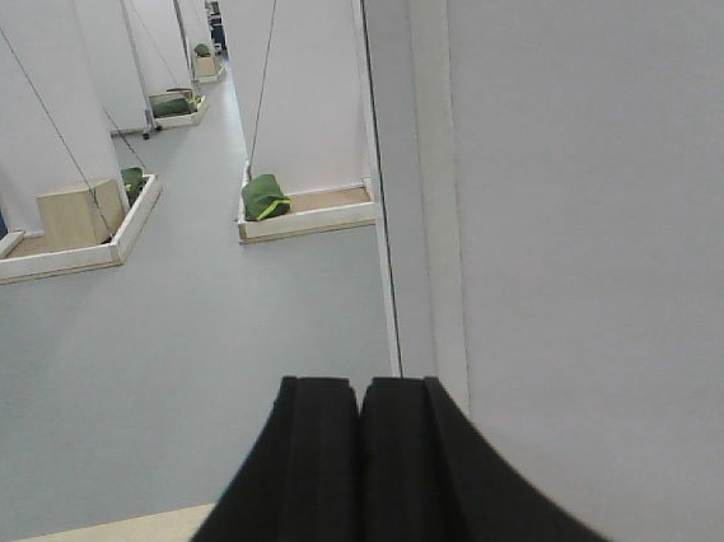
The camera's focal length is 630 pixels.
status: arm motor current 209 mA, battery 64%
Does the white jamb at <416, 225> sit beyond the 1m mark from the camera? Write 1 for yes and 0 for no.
0
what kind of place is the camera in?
Indoor space with partition walls and grey floor
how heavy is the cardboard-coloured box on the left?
Can't tell from a photo
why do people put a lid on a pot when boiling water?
The lid traps heat, so the water boils faster.
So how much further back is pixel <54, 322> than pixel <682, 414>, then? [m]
1.64m
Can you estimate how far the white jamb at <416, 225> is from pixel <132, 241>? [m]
2.64m
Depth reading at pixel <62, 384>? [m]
1.89m
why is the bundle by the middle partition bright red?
It's not red, it's dark green
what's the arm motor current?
The arm motor current is 209 mA.
